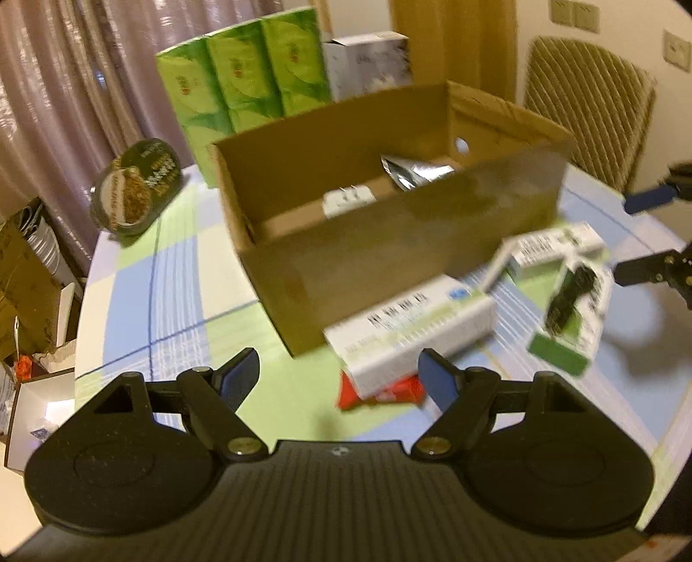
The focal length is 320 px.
* **est. distance the white carton at (368, 61) to the silver pouch at (411, 171) (millimetres):** 296
* **the red packet at (381, 396) depth value (millimetres):** 218
* **depth to the checked tablecloth at (173, 281) (millimetres):** 370
* **straight-line distance the white medicine box at (415, 333) to point (134, 237) (millimetres):** 477
* **the chair at (588, 104) camera depth (millimetres):** 592
